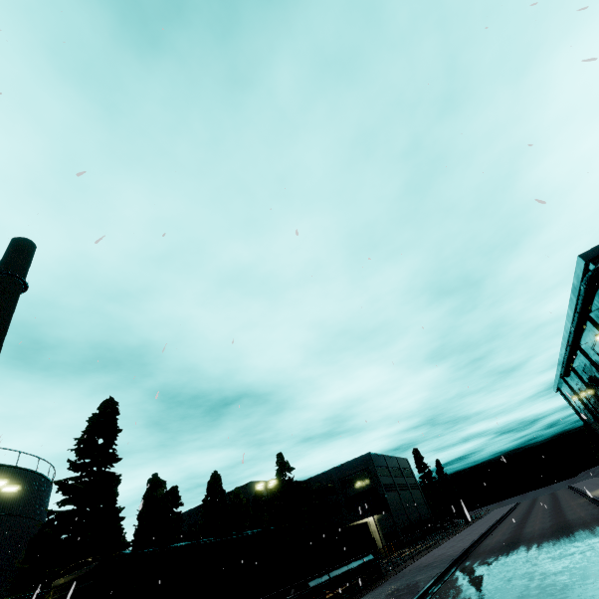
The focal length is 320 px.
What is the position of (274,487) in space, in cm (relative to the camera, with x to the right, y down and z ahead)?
(-323, 2441, 4090)

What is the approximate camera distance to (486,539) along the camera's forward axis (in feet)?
101

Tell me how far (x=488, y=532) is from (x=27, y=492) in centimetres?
4509

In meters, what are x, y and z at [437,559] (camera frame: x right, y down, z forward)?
(11.70, 22.09, 26.40)

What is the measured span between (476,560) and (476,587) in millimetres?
8950

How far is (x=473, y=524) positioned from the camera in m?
51.2

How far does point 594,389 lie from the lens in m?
43.5

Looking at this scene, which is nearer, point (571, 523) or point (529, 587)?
point (529, 587)

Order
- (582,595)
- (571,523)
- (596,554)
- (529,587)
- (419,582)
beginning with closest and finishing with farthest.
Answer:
(582,595) → (529,587) → (596,554) → (419,582) → (571,523)

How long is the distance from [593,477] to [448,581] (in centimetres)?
8404

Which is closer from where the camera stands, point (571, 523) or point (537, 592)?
point (537, 592)

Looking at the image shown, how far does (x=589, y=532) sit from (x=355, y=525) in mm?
16666

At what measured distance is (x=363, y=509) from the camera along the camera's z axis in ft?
187

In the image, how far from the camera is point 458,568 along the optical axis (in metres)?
21.4

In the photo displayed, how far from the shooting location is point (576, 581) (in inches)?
451

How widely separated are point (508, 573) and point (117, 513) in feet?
150

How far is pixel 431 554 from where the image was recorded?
31050 mm

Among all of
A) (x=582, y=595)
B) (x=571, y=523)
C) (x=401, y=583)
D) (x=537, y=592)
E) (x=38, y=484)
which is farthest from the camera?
(x=38, y=484)

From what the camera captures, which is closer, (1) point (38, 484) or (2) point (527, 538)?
(2) point (527, 538)

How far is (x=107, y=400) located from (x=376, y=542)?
145ft

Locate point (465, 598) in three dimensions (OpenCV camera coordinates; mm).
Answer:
(7508, 13546, 14044)

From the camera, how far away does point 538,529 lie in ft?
85.6

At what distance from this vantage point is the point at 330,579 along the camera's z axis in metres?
20.2
